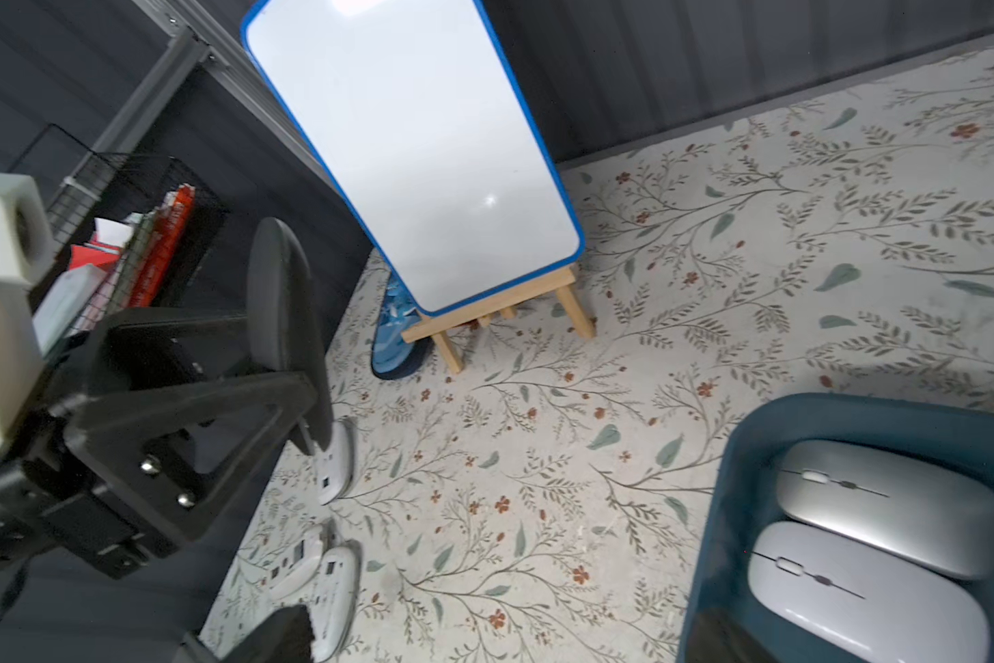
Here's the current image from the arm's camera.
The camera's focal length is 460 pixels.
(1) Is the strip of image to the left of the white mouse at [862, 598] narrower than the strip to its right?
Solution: no
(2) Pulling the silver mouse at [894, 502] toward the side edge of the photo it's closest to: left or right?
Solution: right
